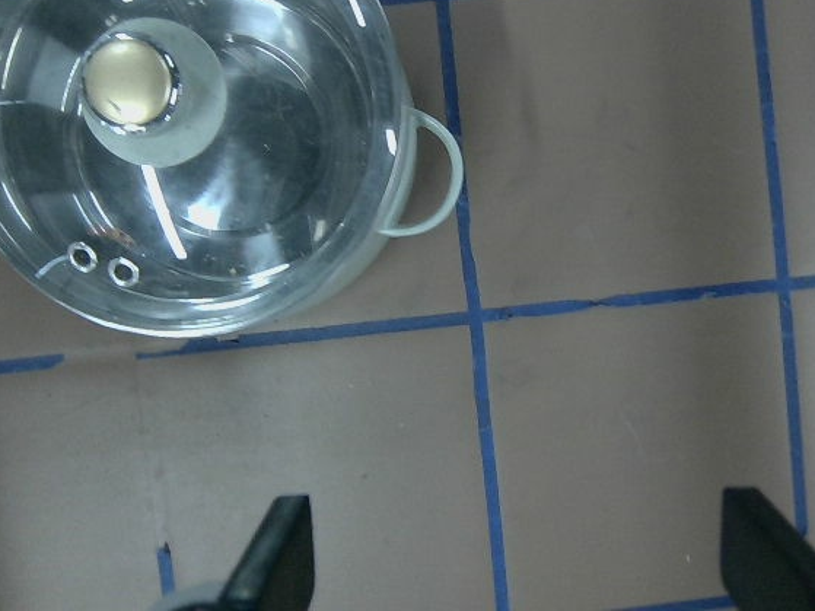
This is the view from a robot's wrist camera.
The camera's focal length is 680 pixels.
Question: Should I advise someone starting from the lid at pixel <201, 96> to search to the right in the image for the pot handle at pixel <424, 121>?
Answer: yes

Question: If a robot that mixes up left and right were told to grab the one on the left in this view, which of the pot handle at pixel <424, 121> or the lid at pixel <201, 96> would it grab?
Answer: the pot handle

